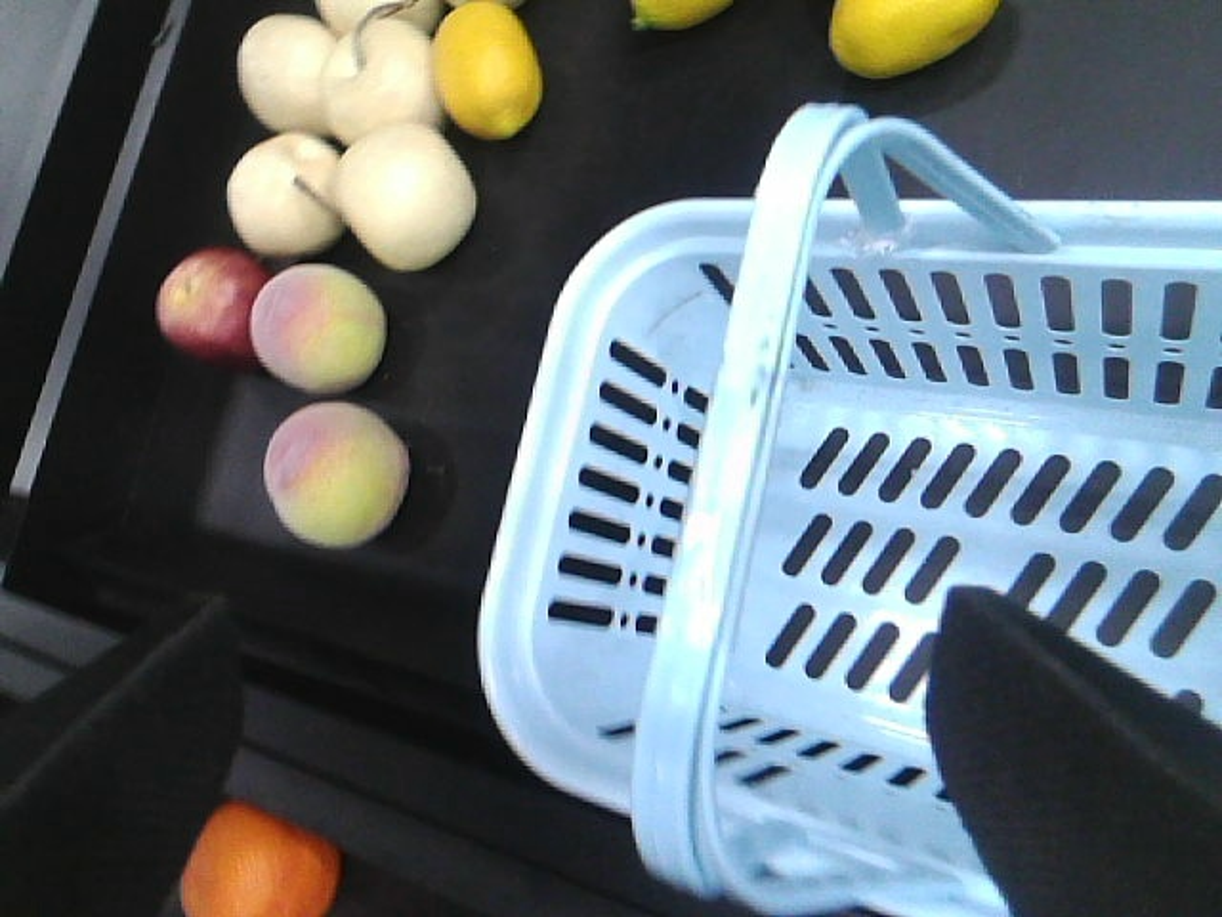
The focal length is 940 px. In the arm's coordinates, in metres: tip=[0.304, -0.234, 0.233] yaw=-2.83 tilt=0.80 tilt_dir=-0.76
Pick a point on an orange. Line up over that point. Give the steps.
Orange: at (260, 860)
Going straight down, the gripper lands at: (908, 696)
Gap right in the picture ≈ -0.304 m
Gap up in the picture ≈ -0.076 m
Picture right, in the arm's axes = (cos(yaw), sin(yaw)) = (cos(-2.83), sin(-2.83)) = (-0.952, -0.307)
Picture up, in the arm's axes = (-sin(yaw), cos(yaw)) = (0.307, -0.952)
Move = gap right · picture right + gap up · picture up = -0.304 · (-0.952, -0.307) + (-0.076) · (0.307, -0.952) = (0.266, 0.166) m
New position = tip + move = (0.304, -0.234) + (0.266, 0.166) = (0.570, -0.068) m
Length of the move = √(0.266² + 0.166²) = 0.314 m
Already lined up (within 0.02 m)? 0.314 ≥ 0.02, so no
